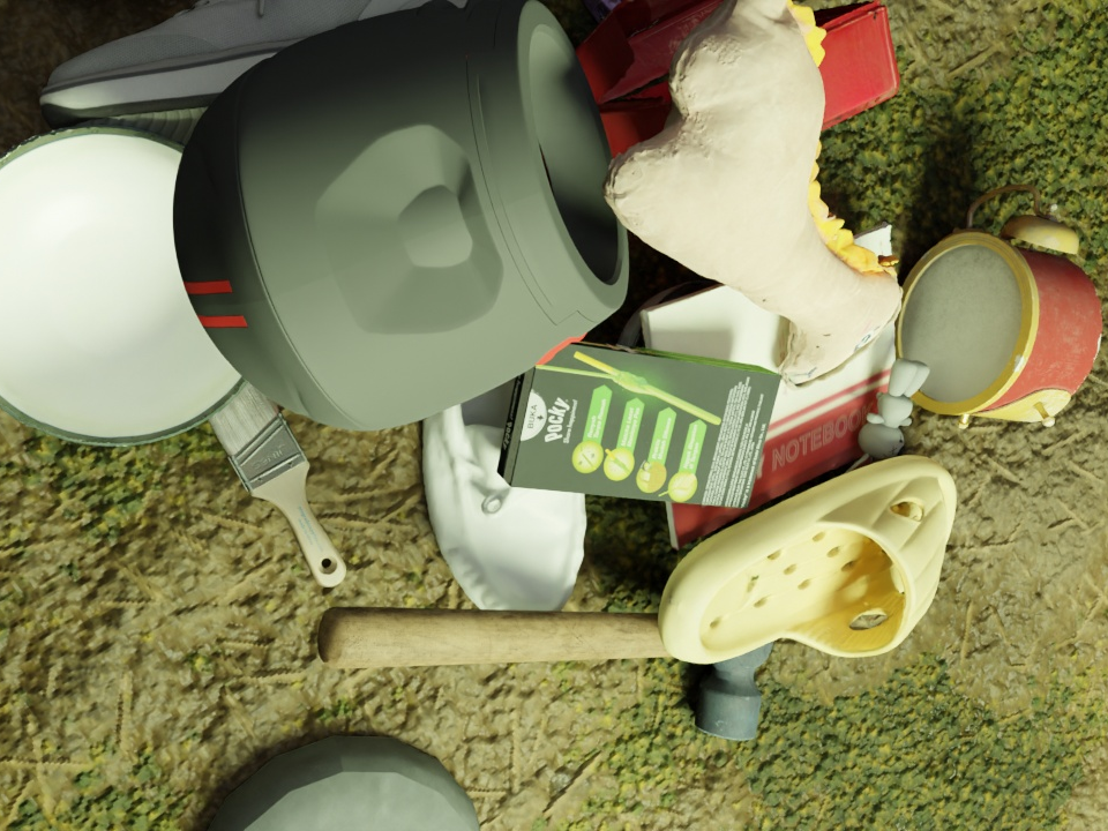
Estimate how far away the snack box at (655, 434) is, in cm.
58.6
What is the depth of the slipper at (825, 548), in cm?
64.2
